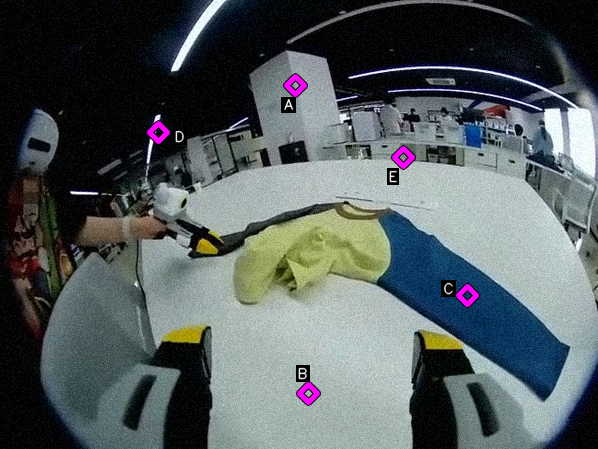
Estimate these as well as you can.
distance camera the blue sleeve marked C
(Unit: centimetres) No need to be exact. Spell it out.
nineteen centimetres
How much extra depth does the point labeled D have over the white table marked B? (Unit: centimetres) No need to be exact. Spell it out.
three hundred thirty-seven centimetres
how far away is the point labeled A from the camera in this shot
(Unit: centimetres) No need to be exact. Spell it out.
two hundred twenty-seven centimetres
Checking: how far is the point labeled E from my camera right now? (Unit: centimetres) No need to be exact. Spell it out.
two hundred five centimetres
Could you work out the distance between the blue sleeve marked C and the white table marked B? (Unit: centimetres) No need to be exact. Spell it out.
twenty-two centimetres
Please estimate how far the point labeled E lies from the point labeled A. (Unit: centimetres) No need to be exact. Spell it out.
one hundred eighty-eight centimetres
